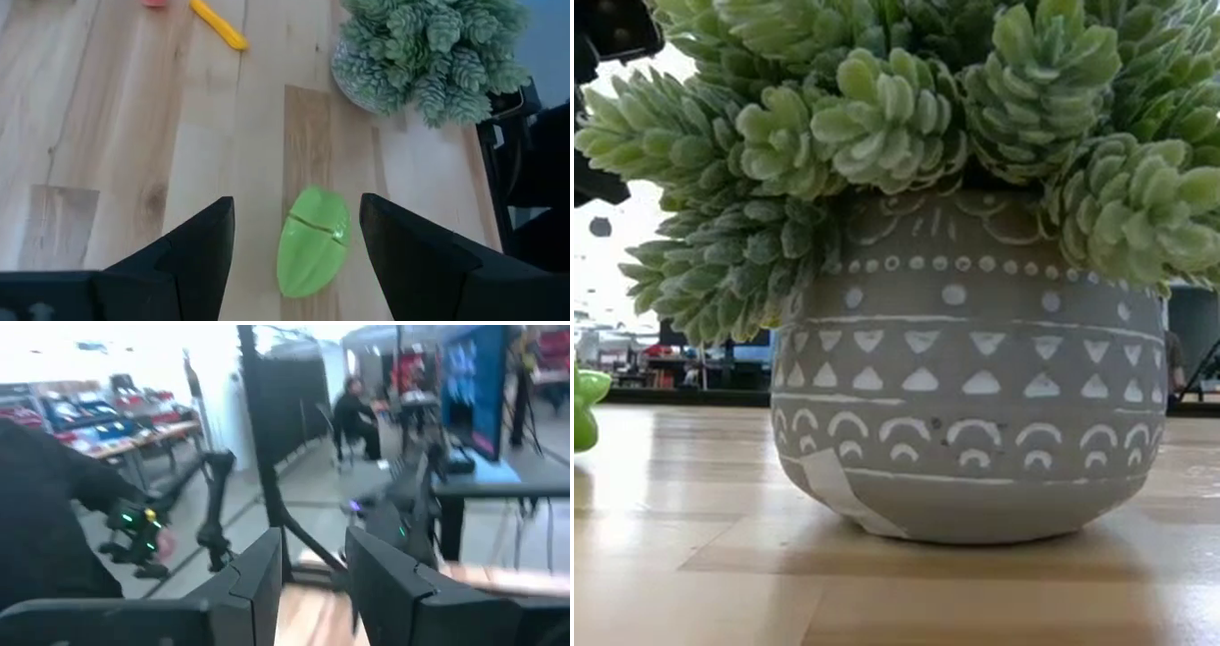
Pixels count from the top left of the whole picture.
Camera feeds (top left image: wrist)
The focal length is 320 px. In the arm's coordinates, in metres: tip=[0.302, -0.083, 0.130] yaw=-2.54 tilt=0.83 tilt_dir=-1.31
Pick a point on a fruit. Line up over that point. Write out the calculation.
Fruit: pixel (313, 240)
Spot straight below the gripper: (217, 252)
Offset right in the image ~ 0.057 m
Offset up in the image ~ 0.006 m
Image right, in the arm's axes = (cos(yaw), sin(yaw)) = (cos(-2.54), sin(-2.54)) = (-0.824, -0.566)
Image up, in the arm's axes = (-sin(yaw), cos(yaw)) = (0.566, -0.824)
Move = offset right * image right + offset up * image up = 0.057 * (-0.824, -0.566) + 0.006 * (0.566, -0.824) = (-0.044, -0.037) m
New position = tip + move = (0.302, -0.083) + (-0.044, -0.037) = (0.258, -0.120) m
Length of the move = sqrt((-0.044)**2 + (-0.037)**2) = 0.057 m
Lined up to begin with (within 0.02 m)? 0.057 >= 0.02, so no
